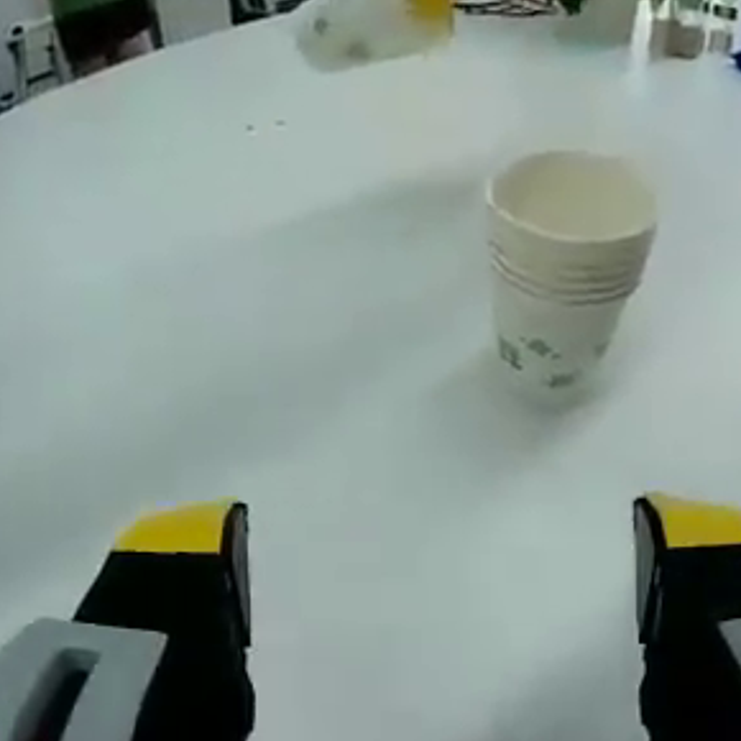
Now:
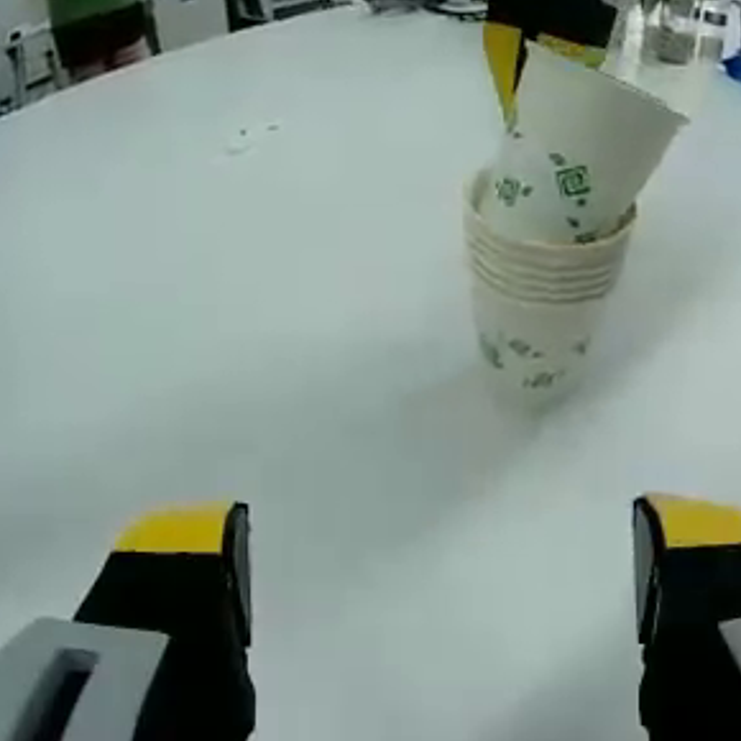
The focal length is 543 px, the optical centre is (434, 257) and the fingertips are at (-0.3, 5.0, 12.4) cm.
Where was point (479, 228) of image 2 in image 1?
[500, 227]
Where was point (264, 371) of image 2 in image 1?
[274, 372]
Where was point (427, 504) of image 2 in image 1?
[443, 506]
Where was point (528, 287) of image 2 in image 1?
[550, 287]
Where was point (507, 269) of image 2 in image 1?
[528, 269]
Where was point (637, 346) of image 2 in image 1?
[654, 345]
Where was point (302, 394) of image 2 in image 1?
[314, 395]
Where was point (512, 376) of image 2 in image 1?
[530, 376]
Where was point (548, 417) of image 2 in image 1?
[566, 417]
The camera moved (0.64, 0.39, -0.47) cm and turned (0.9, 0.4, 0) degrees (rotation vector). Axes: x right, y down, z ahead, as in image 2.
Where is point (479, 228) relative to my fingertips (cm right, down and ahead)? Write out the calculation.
Match in image 1: (500, 227)
Lens distortion: too large to triangulate
Estimated depth ≈ 22.7 cm
Right of the camera = (x - centre x) × depth / focal length = (479 - 434) × 22.7 / 543 = 1.9 cm
Down from the camera = (y - centre y) × depth / focal length = (228 - 257) × 22.7 / 543 = -1.2 cm
Offset = (right, down, depth) - fingertips = (1.9, -1.2, 22.7) - (-0.3, 5.0, 12.4) = (2.2, -6.2, 10.3) cm
Between the fingers? no
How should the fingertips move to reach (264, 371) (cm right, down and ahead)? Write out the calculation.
Match in image 1: (274, 372)
Lens distortion: too large to triangulate
Estimated depth ≈ 29.9 cm
Right of the camera ≈ -9.9 cm
Down from the camera ≈ 6.6 cm
Offset = (right, down, depth) - fingertips = (-9.9, 6.6, 29.9) - (-0.3, 5.0, 12.4) = (-9.6, 1.6, 17.5) cm
Between the fingers? no
